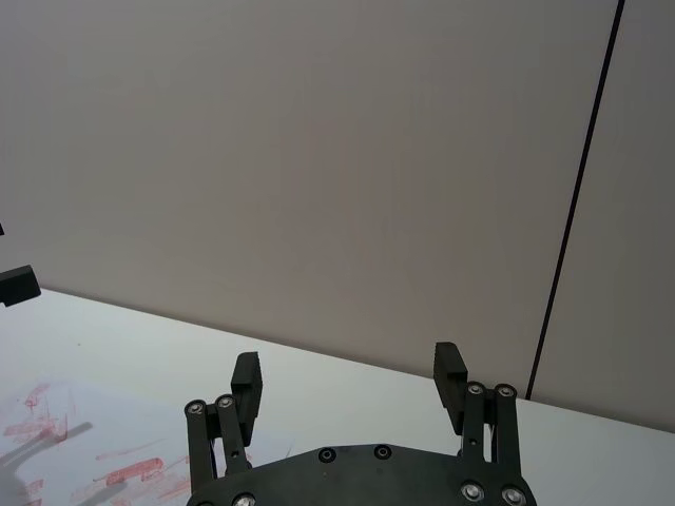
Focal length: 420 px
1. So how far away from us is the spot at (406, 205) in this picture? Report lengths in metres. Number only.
0.418
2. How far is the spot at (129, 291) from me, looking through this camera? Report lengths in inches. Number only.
22.1
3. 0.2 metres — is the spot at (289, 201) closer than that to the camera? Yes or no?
no
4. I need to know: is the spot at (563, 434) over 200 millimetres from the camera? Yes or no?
yes
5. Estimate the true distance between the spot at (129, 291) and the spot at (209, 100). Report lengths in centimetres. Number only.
29.0
